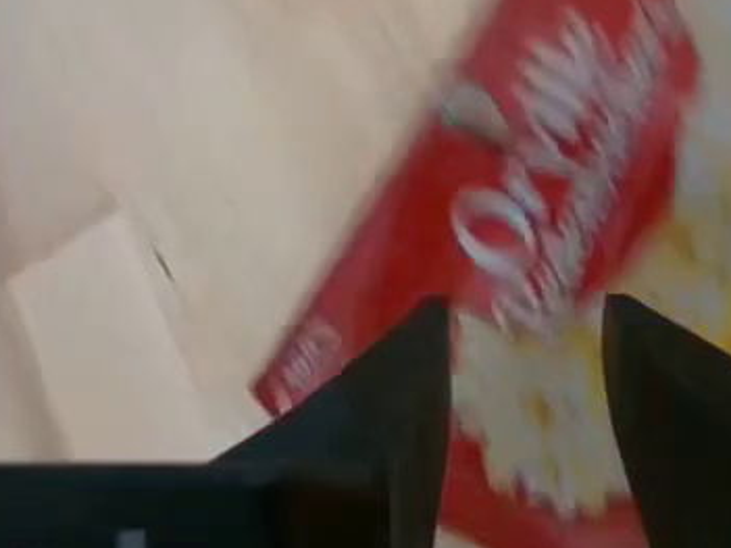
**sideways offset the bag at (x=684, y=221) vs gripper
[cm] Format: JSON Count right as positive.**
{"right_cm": 3.1}

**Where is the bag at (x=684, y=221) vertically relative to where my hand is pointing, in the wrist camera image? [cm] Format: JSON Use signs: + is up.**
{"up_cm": 0.7}

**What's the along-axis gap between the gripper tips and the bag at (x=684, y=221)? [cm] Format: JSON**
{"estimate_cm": 2.5}

